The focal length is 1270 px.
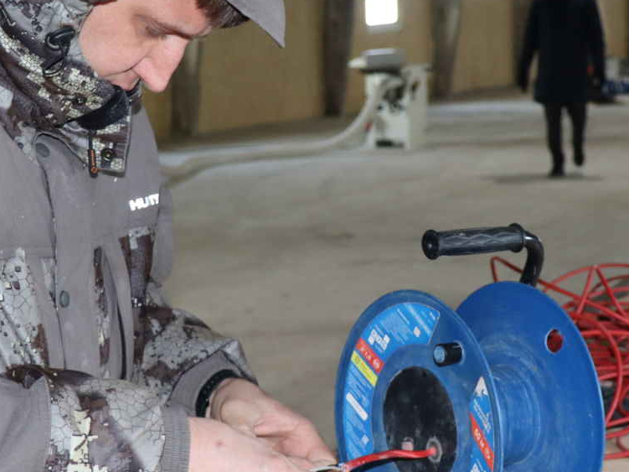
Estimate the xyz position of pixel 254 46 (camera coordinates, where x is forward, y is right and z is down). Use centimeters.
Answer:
(1254, -59, -187)

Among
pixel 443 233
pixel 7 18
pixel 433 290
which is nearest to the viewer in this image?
pixel 7 18

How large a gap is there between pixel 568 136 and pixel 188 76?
11.2 ft

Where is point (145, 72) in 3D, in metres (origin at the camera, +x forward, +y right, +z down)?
(1.12, -0.15, -0.14)

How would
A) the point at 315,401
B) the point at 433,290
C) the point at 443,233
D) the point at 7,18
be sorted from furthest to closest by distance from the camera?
the point at 433,290 > the point at 315,401 > the point at 443,233 > the point at 7,18

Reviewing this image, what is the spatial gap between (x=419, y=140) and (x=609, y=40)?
12.0 m

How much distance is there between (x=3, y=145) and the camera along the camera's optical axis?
1079mm

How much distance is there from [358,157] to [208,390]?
26.7ft

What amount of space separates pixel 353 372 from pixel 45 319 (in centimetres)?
37

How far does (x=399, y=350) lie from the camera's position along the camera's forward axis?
1272 millimetres

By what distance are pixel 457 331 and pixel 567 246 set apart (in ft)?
15.0

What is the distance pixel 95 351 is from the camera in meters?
1.18

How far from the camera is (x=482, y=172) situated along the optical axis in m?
8.38

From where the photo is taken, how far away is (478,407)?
3.77 feet

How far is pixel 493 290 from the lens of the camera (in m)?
1.31

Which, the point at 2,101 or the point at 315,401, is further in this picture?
the point at 315,401

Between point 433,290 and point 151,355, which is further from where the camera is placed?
point 433,290

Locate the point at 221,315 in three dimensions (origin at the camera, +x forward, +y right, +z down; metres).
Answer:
(4.67, -0.34, 0.29)

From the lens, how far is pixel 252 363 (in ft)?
13.1

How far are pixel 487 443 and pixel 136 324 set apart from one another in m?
0.46

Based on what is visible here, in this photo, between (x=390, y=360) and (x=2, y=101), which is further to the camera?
(x=390, y=360)

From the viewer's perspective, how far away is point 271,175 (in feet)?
28.2

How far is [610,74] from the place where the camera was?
623 inches
